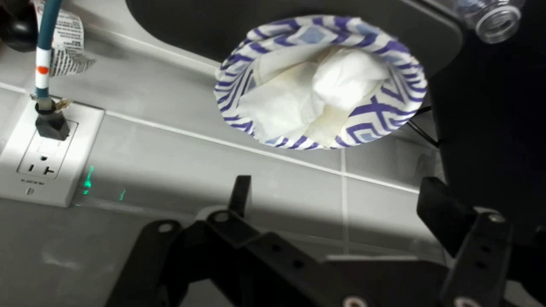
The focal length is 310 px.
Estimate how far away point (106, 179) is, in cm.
33.2
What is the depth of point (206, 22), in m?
0.22
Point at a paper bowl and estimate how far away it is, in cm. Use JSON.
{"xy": [377, 111], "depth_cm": 26.1}
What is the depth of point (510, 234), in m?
0.11
